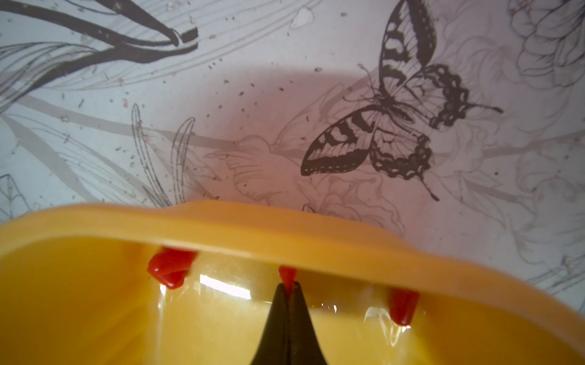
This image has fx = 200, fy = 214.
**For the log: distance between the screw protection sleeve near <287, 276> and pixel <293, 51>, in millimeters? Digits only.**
99

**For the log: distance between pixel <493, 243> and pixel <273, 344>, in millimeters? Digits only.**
112

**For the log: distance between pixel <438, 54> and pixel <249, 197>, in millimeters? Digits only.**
108

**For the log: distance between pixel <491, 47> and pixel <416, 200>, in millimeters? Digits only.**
70

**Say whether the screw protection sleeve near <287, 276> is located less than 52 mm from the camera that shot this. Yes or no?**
No.

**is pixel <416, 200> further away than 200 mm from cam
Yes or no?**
No.

